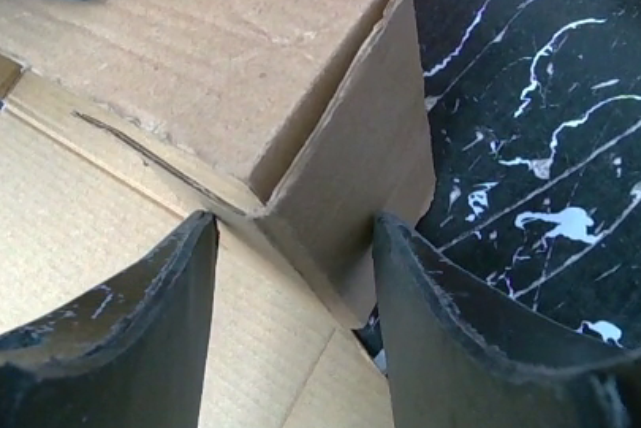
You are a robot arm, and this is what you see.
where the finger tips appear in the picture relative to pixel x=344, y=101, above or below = below
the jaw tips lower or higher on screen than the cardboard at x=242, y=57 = lower
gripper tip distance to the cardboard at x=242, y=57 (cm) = 5.2
